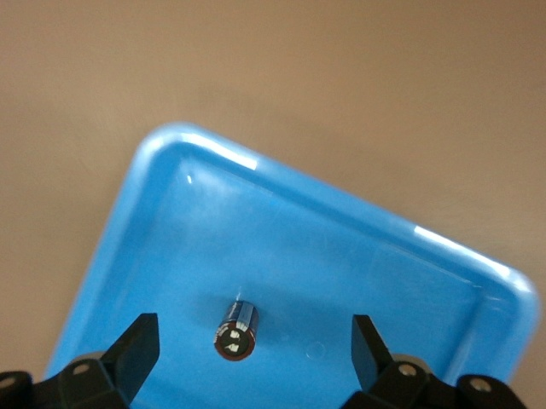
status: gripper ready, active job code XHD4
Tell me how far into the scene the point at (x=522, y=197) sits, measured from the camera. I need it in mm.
268
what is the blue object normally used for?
holding or carrying items
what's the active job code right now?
the active job code is XHD4.
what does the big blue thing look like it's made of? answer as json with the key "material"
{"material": "plastic"}
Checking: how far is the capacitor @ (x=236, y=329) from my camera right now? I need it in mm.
226
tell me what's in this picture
a small dark cylindrical part with light markings sits in a shiny blue tray on a tan surface, with two black gripper fingers at the bottom edge.
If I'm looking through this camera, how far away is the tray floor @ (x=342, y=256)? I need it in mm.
270
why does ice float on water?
ice floats because water expands as it freezes, making it less dense than the liquid.
